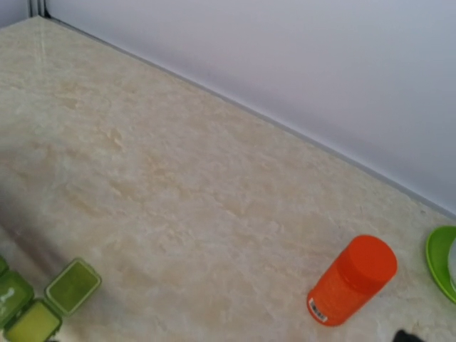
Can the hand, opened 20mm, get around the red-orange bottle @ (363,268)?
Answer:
no
